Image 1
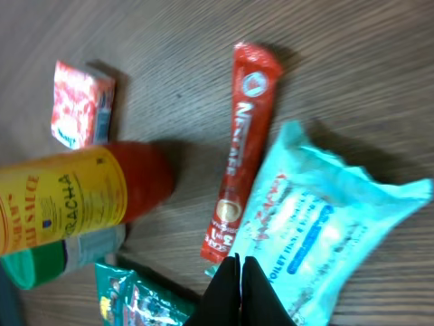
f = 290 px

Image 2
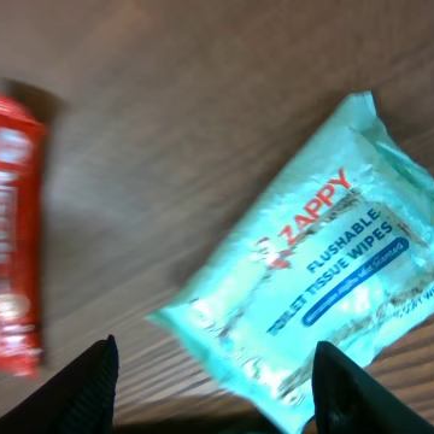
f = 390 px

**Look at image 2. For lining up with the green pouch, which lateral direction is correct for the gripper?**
right

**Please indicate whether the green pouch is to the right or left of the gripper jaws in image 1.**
left

